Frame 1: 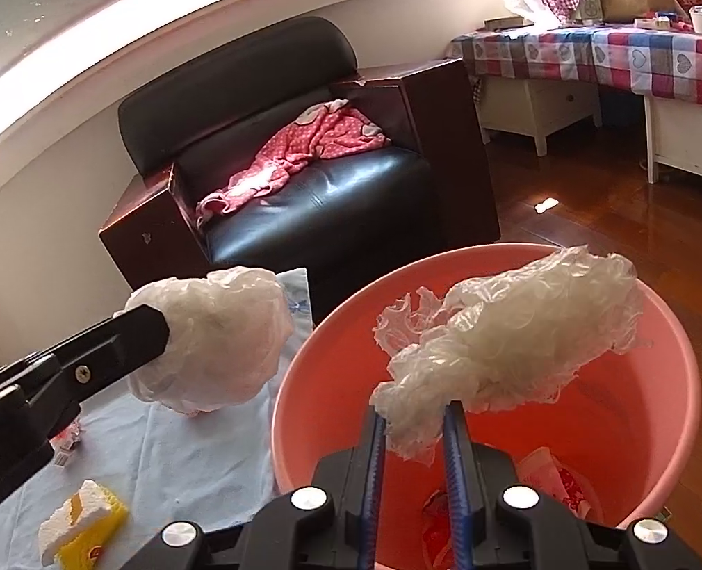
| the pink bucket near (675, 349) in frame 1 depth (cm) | 16.3 |
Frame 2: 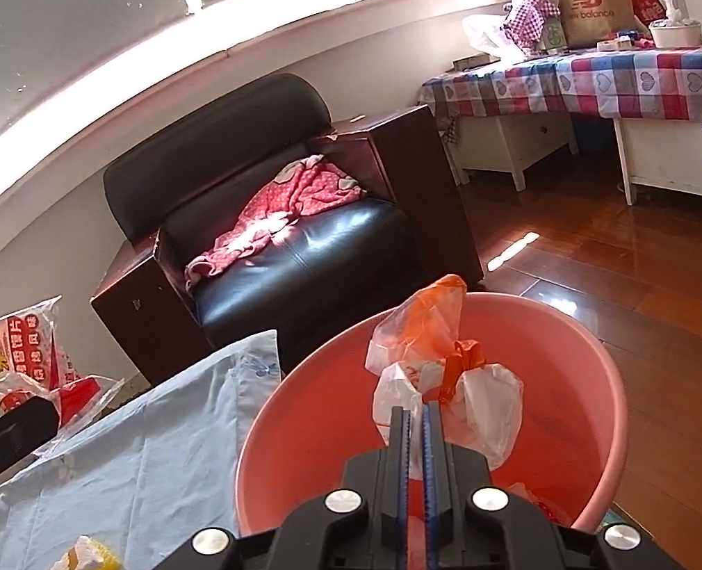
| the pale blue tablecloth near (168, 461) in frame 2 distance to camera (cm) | 34.6 |
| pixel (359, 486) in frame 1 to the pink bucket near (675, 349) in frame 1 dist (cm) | 17.5 |
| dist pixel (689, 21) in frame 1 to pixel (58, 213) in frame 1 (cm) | 231.2 |
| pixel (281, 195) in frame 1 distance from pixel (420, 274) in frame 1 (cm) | 82.4 |
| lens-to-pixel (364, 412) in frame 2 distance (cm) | 31.4 |
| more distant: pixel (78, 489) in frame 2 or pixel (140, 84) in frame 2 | pixel (140, 84) in frame 2 |
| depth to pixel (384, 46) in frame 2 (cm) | 163.0 |
